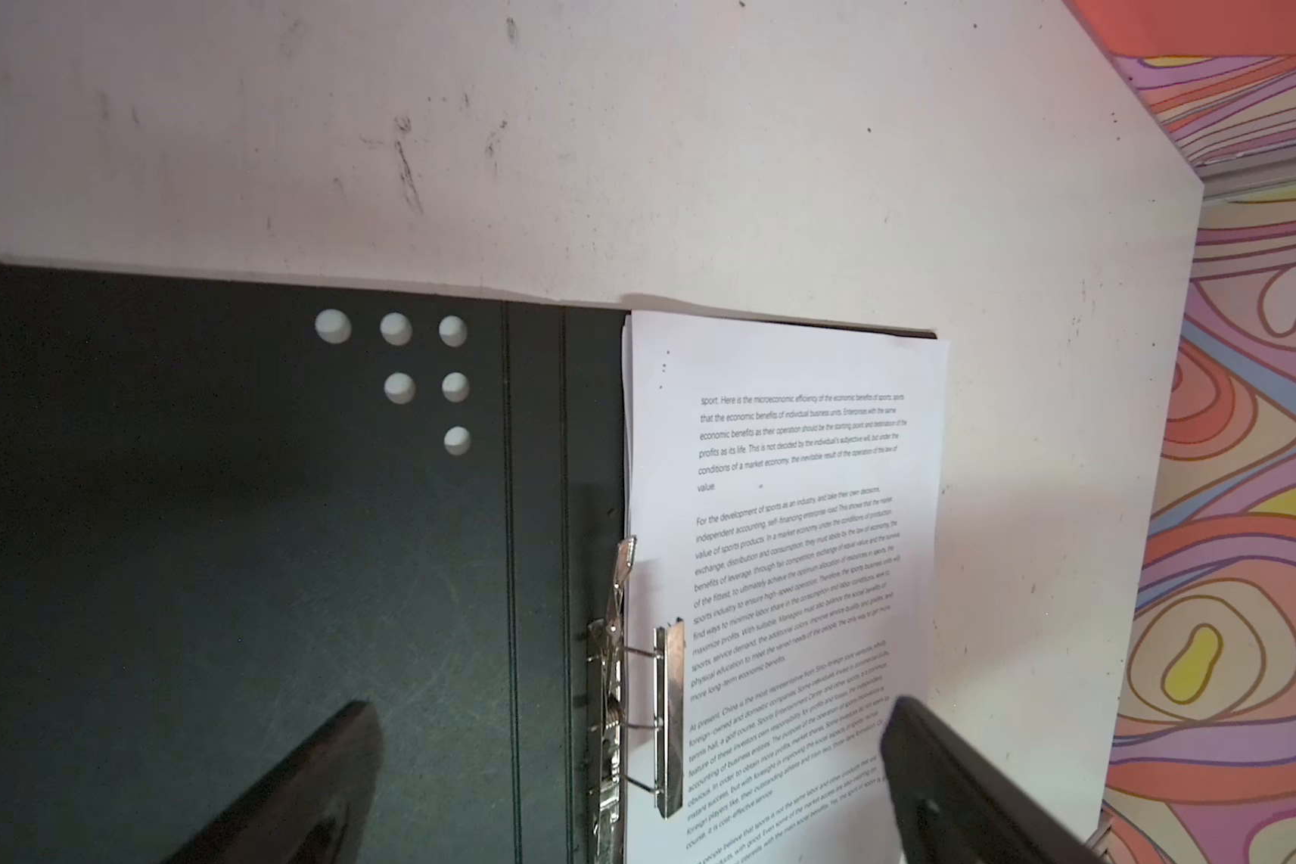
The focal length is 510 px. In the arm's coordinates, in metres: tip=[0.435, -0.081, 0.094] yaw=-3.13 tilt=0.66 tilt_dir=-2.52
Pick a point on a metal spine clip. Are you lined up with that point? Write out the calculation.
Metal spine clip: pixel (611, 723)
Going straight down, the gripper lands at: (483, 596)
Offset right in the picture ≈ 0.043 m
Offset up in the picture ≈ -0.052 m
Picture right, in the arm's axes = (cos(yaw), sin(yaw)) = (cos(-3.13), sin(-3.13)) = (-1.000, -0.012)
Picture up, in the arm's axes = (-sin(yaw), cos(yaw)) = (0.012, -1.000)
Move = offset right * picture right + offset up * picture up = 0.043 * (-1.000, -0.012) + (-0.052) * (0.012, -1.000) = (-0.044, 0.051) m
Target = tip + move = (0.435, -0.081) + (-0.044, 0.051) = (0.391, -0.030) m
Length of the move = sqrt((-0.044)^2 + 0.051^2) = 0.067 m
Lined up (within 0.02 m)? 0.067 >= 0.02, so no
